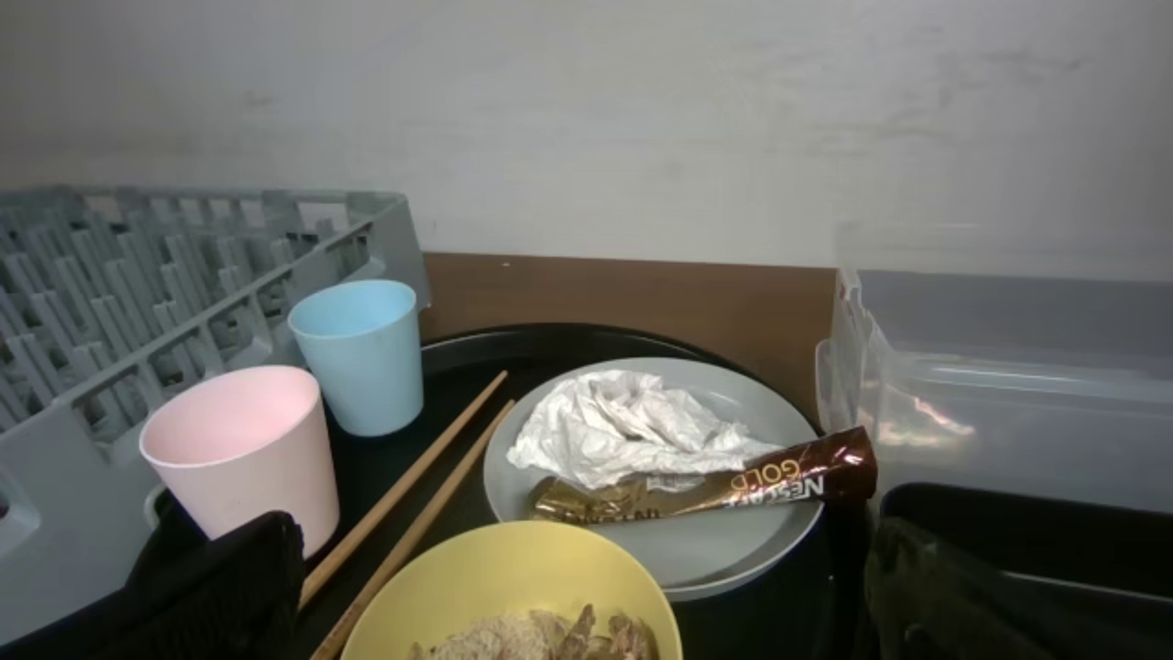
<question>Estimate the width of the light blue cup at [380, 406]: is it below 10 centimetres?</question>
<answer>yes</answer>
<question>I need the brown wrapper at the pink cup at [270, 464]. Do I move it left or right in the picture?</question>
<answer>left</answer>
<question>Is the yellow bowl at [515, 567] found to the left or right of the pink cup at [270, 464] in this wrist-cam image?</question>
<answer>right</answer>
<question>To get to the white plate at [706, 550] in this view, which way must the yellow bowl at [515, 567] slide, left or right?</question>
<answer>right</answer>
<question>To reach the light blue cup at [380, 406], which vertical direction in the picture must the yellow bowl at [515, 567] travel?</question>
<answer>up</answer>
<question>In the picture, would the brown wrapper be moved right or left to get to the light blue cup at [380, 406]?</question>
<answer>left</answer>
<question>Determine whether the light blue cup at [380, 406] is down or up from the white plate at [706, 550] in the image.</question>
<answer>up</answer>
